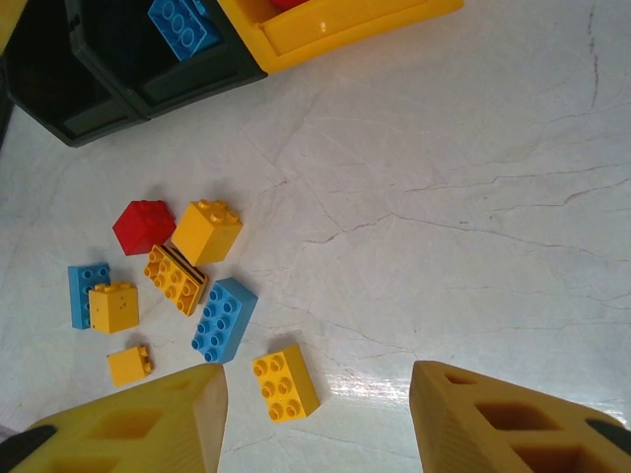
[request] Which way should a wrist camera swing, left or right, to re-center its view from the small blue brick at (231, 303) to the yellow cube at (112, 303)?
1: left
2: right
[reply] 1
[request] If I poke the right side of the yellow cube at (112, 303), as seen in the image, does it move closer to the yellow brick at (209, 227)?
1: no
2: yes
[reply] 1
